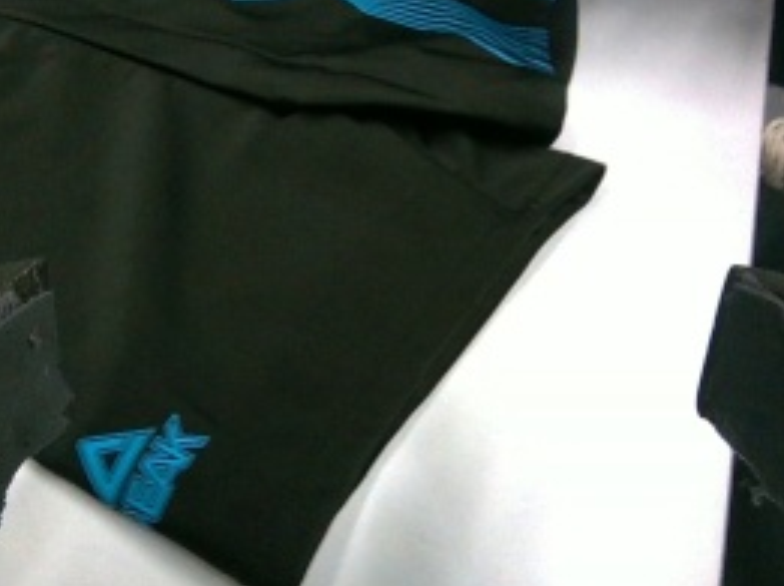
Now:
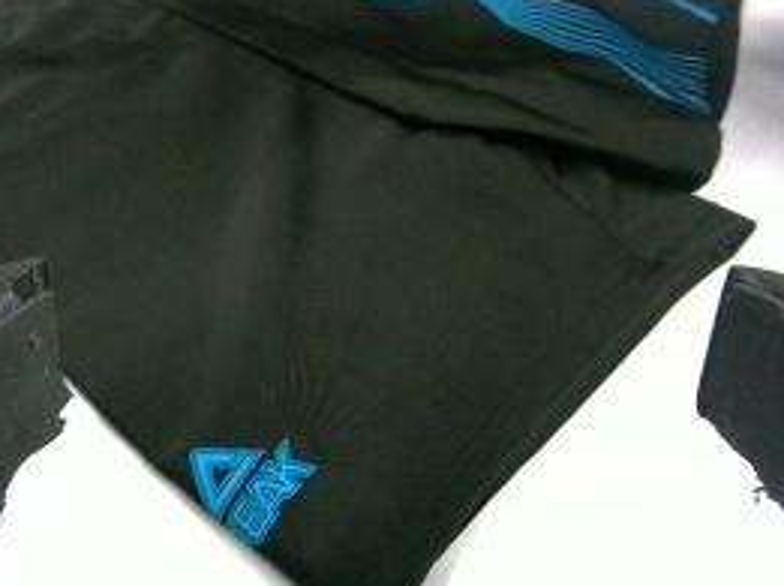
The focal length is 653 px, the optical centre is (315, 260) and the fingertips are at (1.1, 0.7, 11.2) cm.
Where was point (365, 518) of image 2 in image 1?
[261, 478]
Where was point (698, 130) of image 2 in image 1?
[547, 90]
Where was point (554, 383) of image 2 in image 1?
[435, 332]
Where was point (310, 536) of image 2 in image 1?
[208, 503]
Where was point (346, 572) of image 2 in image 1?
[247, 531]
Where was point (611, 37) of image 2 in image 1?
[462, 16]
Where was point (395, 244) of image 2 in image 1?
[272, 222]
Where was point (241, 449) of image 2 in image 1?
[130, 431]
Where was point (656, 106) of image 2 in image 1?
[507, 72]
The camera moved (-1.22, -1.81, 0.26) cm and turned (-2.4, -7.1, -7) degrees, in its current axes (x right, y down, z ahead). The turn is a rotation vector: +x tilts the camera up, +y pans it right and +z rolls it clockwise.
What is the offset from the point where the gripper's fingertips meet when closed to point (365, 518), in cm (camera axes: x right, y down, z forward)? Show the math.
Same point in image 1: (261, 478)
Lens distortion: small
Without the rotation = (261, 478) rotated by (2.4, 7.1, 7) degrees = (318, 444)
Disparity in y = 444 − 518 = -74 px
Pixels from centre = 444 − 260 = 184 px
Depth = (focal length × move down − pixels from centre × move ahead) / disparity = (653 × (-1.81) − 184 × 0.26) / (-74) = (-1181.93 − 47.84) / (-74) = -1229.77 / (-74) = 16.6 cm
Right of the camera = (x − centre x) × depth / focal length = (365 − 315) × 16.6 / 653 = 1.3 cm
Down from the camera = (y − centre y) × depth / focal length = (518 − 260) × 16.6 / 653 = 6.6 cm
From the fingertips = (right, down, depth) − fingertips = (1.3, 6.6, 16.6) − (1.1, 0.7, 11.2) = (0.2, 5.9, 5.4) cm
Would closing now pinch that exact spot? no
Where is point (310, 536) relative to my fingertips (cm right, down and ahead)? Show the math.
Same point in image 1: (208, 503)
Lens distortion: small
Without the rotation = (208, 503) rotated by (2.4, 7.1, 7) degrees = (264, 460)
Disparity in y = 460 − 536 = -76 px
Pixels from centre = 460 − 260 = 200 px
Depth = (focal length × move down − pixels from centre × move ahead) / disparity = (653 × (-1.81) − 200 × 0.26) / (-76) = (-1181.93 − 52) / (-76) = -1233.93 / (-76) = 16.2 cm
Right of the camera = (x − centre x) × depth / focal length = (310 − 315) × 16.2 / 653 = -0.1 cm
Down from the camera = (y − centre y) × depth / focal length = (536 − 260) × 16.2 / 653 = 6.8 cm
From the fingertips = (right, down, depth) − fingertips = (-0.1, 6.8, 16.2) − (1.1, 0.7, 11.2) = (-1.2, 6.1, 5.0) cm
Would closing now pinch that exact spot? no
